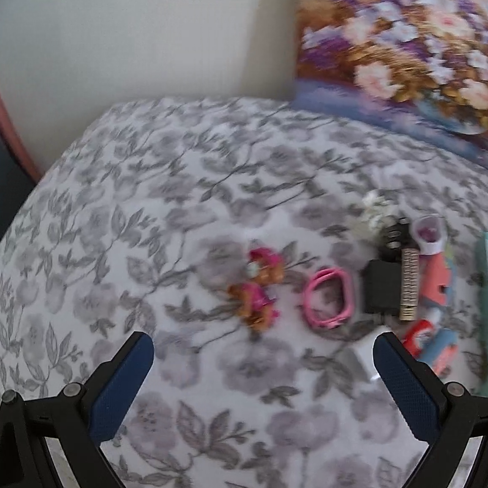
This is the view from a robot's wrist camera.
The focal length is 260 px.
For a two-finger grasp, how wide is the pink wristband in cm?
5.2 cm
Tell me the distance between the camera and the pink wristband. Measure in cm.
26.6 cm
